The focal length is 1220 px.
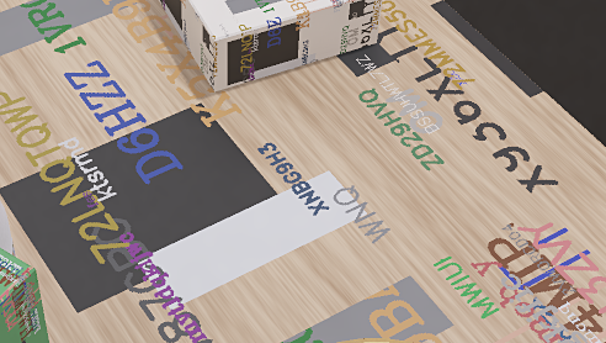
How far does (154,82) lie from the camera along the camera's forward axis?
543mm

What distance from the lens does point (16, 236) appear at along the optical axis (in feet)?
1.577

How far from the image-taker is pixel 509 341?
46.0cm

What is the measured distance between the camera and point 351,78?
0.551 meters

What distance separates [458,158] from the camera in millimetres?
521

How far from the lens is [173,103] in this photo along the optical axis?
1.755 ft
